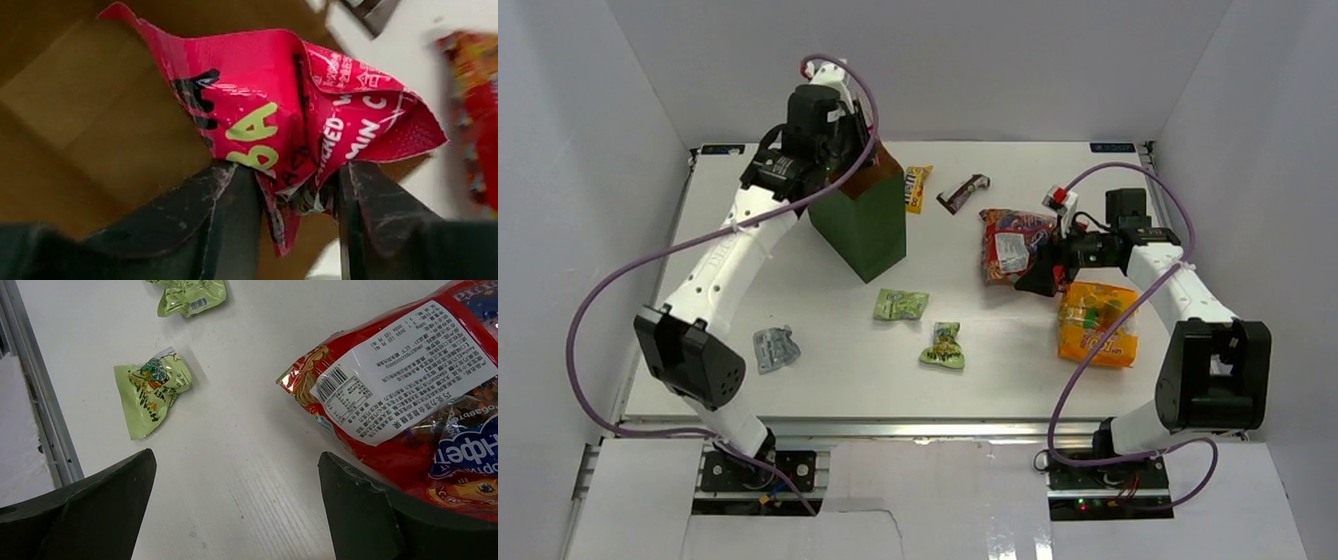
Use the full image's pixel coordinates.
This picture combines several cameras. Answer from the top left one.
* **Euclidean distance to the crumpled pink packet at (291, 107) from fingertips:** 0.028 m
